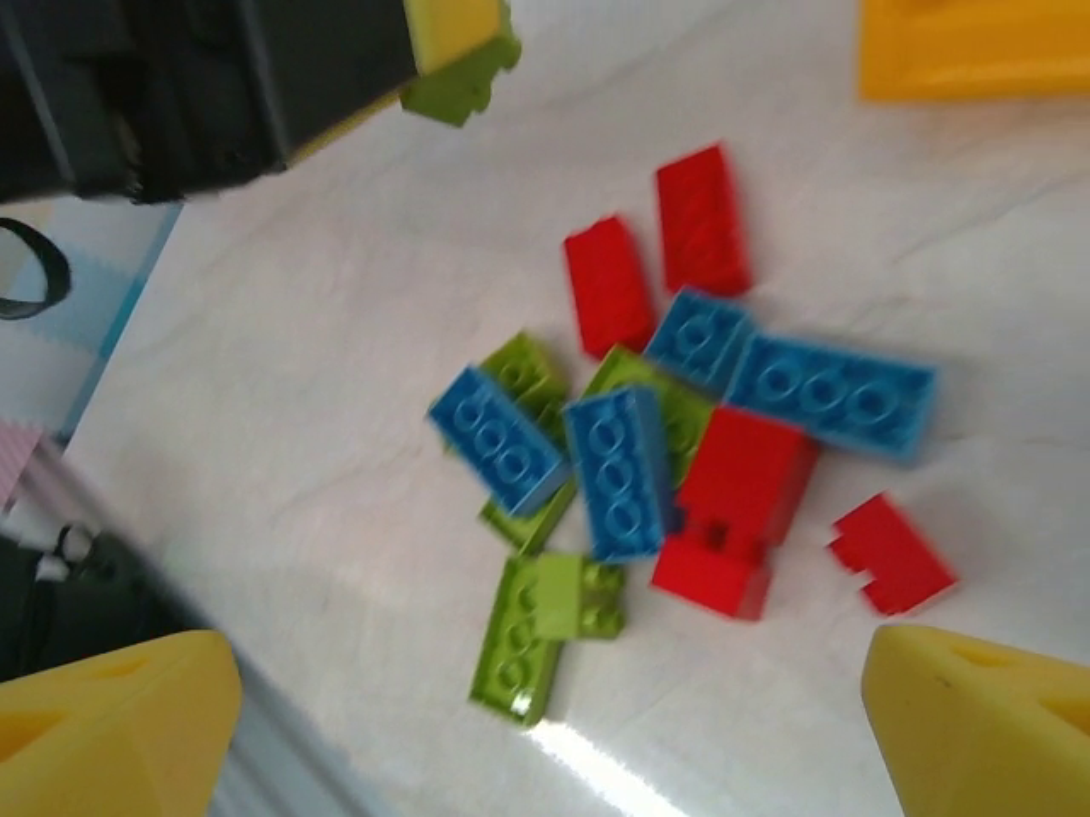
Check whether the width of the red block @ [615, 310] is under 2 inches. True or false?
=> true
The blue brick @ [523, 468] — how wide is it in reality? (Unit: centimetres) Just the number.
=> 3.2
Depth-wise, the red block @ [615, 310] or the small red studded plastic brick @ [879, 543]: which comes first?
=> small red studded plastic brick
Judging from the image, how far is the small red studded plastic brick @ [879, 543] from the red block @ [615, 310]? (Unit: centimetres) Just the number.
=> 14.3
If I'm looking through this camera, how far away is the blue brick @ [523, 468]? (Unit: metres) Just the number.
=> 0.274
